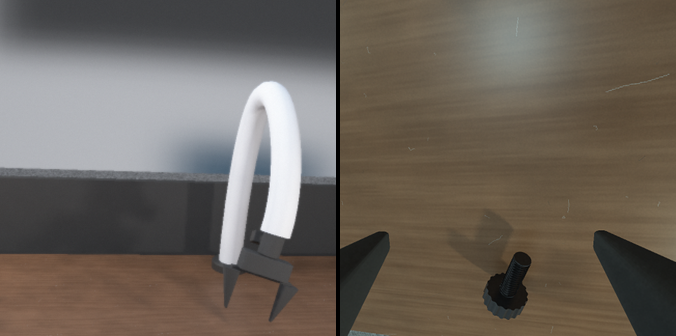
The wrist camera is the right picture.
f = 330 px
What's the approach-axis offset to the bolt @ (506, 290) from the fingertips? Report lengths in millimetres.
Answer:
about 58 millimetres
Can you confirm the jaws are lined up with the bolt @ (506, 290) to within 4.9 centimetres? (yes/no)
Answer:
no
